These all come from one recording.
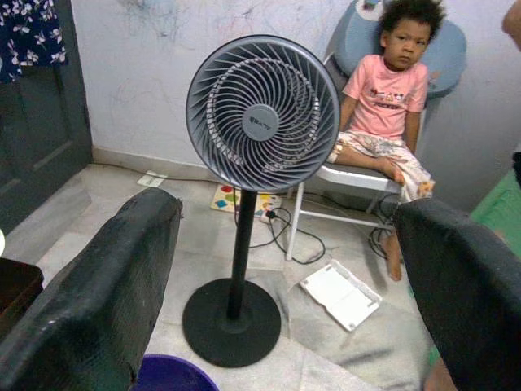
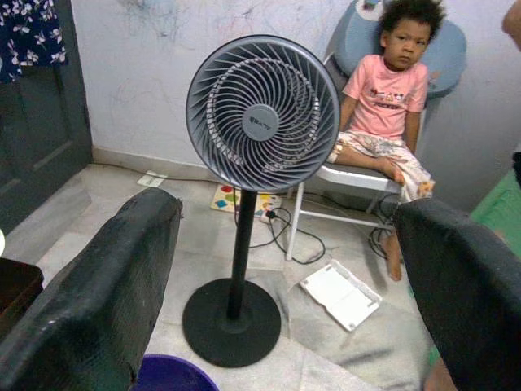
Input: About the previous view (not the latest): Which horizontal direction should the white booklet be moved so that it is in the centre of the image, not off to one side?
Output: left
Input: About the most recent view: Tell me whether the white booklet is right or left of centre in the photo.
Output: right
